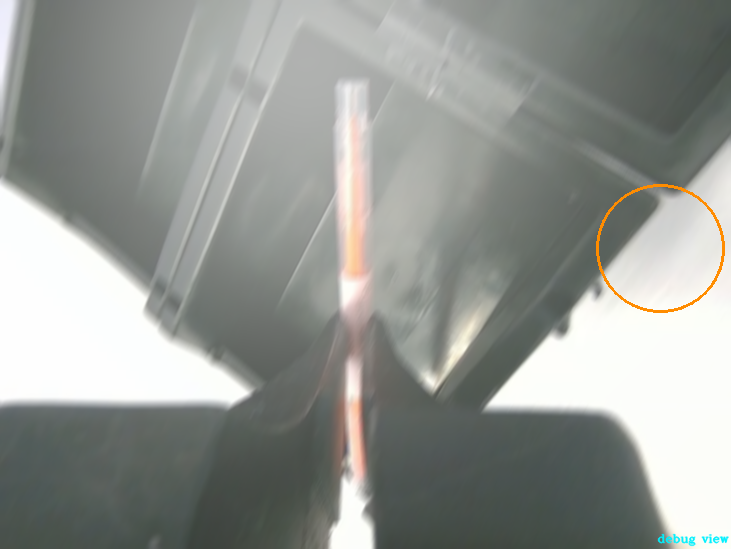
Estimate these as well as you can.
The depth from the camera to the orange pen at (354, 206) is 4.8 in.
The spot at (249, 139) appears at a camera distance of 6.0 in.
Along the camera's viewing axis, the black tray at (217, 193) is 6.3 in out.
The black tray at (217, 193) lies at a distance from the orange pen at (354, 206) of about 2.6 in.
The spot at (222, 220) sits 6.5 in from the camera.
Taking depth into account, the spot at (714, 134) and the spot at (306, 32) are 4.4 in apart.
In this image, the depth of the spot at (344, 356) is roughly 5.2 in.
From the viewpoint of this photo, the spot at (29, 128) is 8.1 in away.
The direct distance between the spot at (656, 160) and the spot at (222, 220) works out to 5.4 in.
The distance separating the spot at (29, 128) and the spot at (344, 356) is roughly 7.6 in.
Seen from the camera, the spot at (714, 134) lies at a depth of 3.8 in.
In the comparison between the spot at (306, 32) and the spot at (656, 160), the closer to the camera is the spot at (656, 160).
